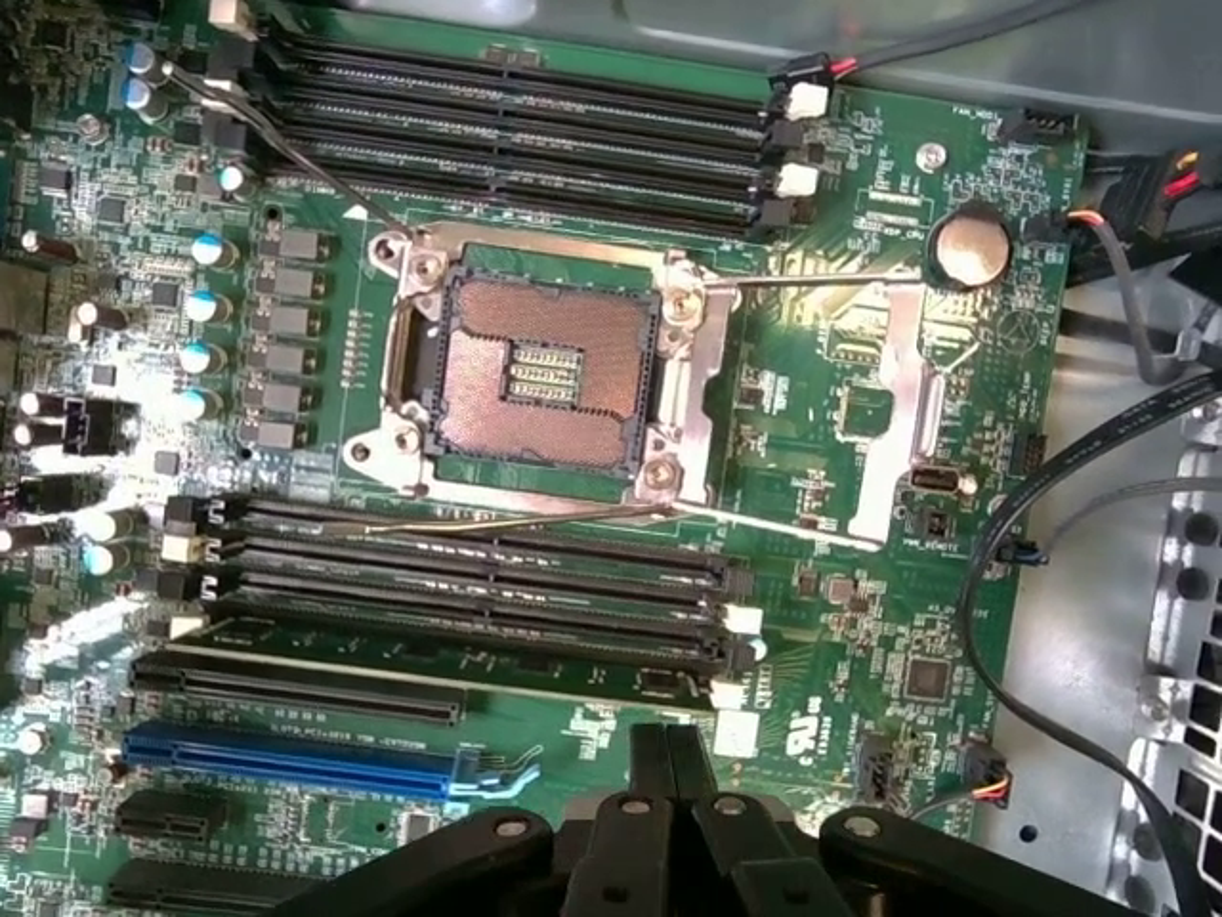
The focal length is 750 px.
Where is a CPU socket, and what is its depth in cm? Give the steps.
Location: (510, 371)
Endpoints: (386, 353), (702, 394)
Span in pixels = √((702 − 386)² + (394 − 353)²) = 319 px
Actual span ≈ 8.5 cm
Distance from the camera = focal length × actual span / span in pixels = 750 × 8.5 / 319 = 20.0 cm
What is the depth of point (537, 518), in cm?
20.7
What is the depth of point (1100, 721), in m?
0.23
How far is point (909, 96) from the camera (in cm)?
20.8
